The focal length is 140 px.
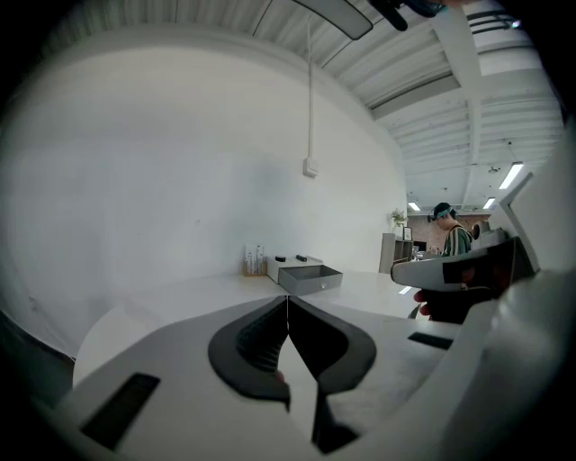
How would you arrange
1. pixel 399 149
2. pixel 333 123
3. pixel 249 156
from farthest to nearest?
pixel 399 149, pixel 333 123, pixel 249 156

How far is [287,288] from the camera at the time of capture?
0.450 m

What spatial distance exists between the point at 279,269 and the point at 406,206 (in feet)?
7.486

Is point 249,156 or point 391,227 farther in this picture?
point 391,227

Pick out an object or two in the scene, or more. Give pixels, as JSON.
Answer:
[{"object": "box", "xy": [307, 276]}, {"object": "person", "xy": [454, 238]}]

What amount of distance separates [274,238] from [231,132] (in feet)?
1.782

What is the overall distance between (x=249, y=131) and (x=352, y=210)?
0.837 meters

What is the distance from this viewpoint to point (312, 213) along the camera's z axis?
763mm

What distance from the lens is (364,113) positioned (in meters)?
1.118

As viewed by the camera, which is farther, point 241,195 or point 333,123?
point 333,123

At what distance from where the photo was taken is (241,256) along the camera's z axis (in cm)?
57.8

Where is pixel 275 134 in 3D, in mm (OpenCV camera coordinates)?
(-60, -512, 632)

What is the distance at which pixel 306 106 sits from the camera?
0.726 metres

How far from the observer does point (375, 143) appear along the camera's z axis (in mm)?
1198

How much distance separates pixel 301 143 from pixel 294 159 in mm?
126

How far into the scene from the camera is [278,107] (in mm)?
630

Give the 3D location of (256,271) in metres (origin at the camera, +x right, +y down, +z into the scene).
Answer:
(-0.138, 0.179, 0.582)

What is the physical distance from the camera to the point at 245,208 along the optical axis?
0.582 metres
